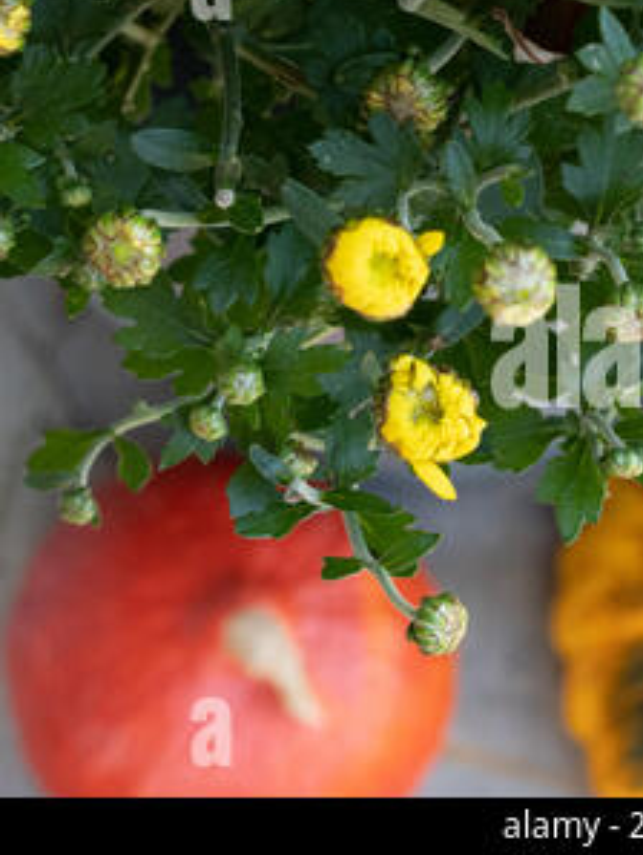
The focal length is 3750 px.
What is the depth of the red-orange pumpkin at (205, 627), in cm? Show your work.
Edges: (5, 664), (458, 664)
Real size ≈ 12.9 cm
Apparent size = 458 - 5 = 453 px
Distance = focal length · real size / apparent size = 3750 · 12.9 / 453 = 106.8 cm
